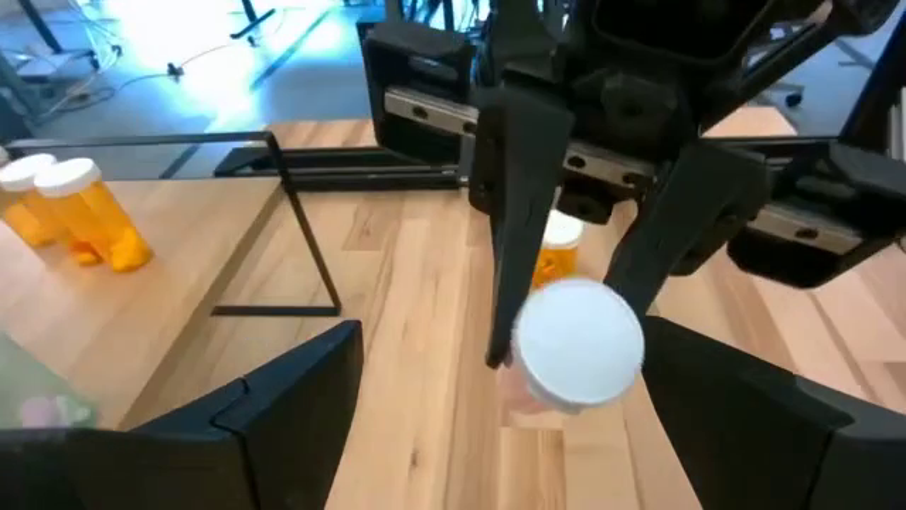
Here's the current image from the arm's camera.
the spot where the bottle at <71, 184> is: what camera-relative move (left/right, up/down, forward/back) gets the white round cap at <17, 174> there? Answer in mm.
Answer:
32 right; 6 down; 6 back
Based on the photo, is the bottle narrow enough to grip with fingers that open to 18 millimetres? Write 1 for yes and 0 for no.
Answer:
0
